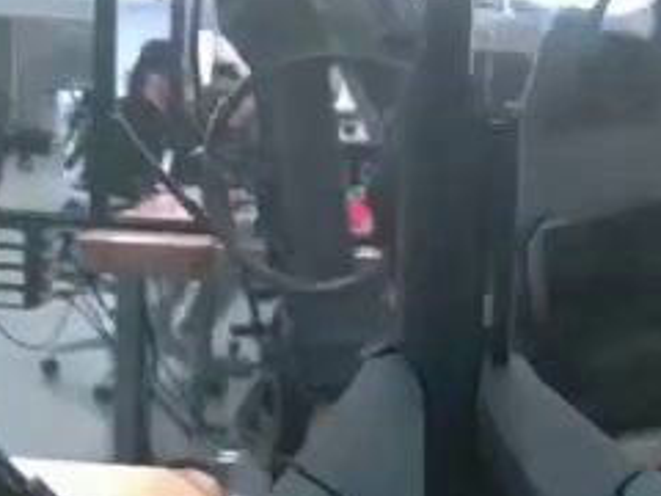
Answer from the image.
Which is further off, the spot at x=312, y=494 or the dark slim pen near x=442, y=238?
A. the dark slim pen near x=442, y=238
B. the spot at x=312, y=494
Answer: A.
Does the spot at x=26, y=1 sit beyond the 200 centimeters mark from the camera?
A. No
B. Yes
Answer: B.
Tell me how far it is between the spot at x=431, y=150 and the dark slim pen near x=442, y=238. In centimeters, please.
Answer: 0.9 centimeters.
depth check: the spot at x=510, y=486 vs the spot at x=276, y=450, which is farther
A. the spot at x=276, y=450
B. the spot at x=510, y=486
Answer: A.
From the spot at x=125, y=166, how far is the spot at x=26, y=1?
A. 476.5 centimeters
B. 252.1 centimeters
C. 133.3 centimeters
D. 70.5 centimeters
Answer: B.
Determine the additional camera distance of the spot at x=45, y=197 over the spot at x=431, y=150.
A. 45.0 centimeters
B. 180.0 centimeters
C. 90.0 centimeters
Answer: B.
